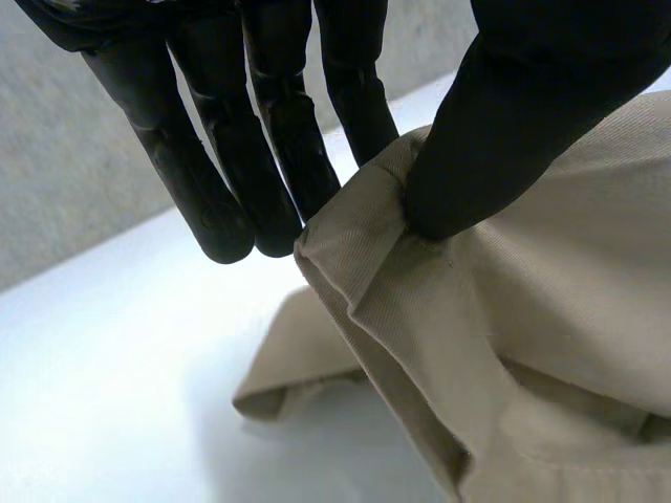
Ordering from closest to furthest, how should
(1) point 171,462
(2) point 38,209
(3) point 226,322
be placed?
(1) point 171,462 → (3) point 226,322 → (2) point 38,209

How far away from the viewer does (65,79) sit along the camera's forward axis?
0.558 m

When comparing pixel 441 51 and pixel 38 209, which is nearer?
pixel 38 209

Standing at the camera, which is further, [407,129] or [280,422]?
[407,129]

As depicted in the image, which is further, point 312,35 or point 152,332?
point 312,35

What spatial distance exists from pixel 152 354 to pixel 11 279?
364 mm

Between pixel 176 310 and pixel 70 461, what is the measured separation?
165 millimetres

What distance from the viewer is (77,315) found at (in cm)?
47.4

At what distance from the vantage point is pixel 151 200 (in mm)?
659

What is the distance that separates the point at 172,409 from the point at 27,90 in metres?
0.487

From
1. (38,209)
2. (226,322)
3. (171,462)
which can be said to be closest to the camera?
(171,462)

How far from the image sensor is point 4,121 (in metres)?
0.540

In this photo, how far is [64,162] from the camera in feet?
1.924

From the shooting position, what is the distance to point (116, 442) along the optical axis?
1.050 ft

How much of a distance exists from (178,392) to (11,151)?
44.9cm

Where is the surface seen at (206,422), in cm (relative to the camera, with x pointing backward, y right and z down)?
(-32.2, -10.3, 13.2)

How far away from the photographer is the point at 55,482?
0.990 ft

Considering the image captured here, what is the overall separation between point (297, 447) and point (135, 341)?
0.218m

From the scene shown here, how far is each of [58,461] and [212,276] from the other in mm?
225

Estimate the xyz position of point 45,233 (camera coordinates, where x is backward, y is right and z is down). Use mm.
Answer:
(-601, -428, -32)

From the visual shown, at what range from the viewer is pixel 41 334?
0.458 meters

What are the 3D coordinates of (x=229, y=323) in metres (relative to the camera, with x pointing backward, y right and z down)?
(-0.411, -0.107, 0.068)

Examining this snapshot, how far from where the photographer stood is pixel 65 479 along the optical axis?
0.990 ft
